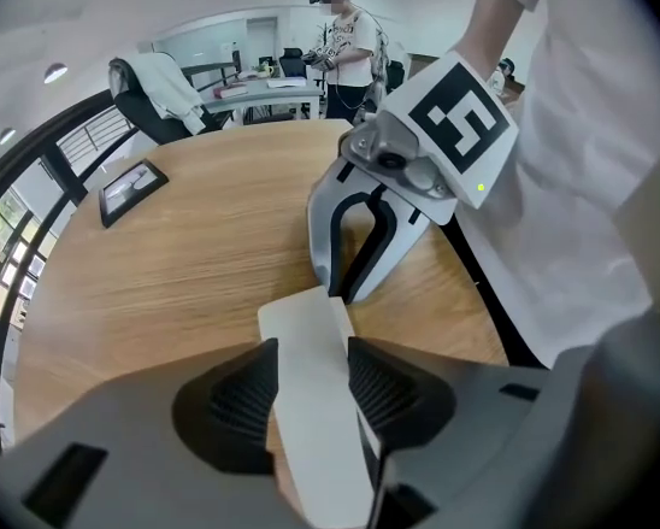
Question: By how much does the camera's distance to point (432, 323) exceed its distance to point (404, 128) (centimetres)? Digits only.
Answer: 9

Question: distance from camera to point (390, 406) (centimetres)? Digits only.
Answer: 7

Question: Tell me the distance between the camera and point (398, 293). Answer in centimetres. Digits only.
Answer: 19

Question: Checking: how far is point (396, 357) from my camera right now (centimetres)? Digits only.
Answer: 8

